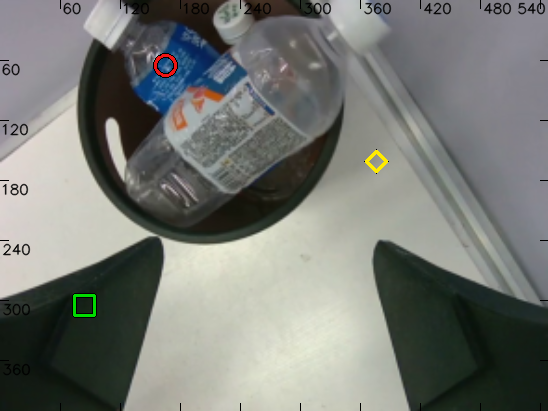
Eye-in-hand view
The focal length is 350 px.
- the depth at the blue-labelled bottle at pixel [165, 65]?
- 23 centimetres.
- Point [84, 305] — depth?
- 9 centimetres.
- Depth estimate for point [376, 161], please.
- 46 centimetres.
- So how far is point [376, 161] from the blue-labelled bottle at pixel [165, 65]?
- 31 centimetres.
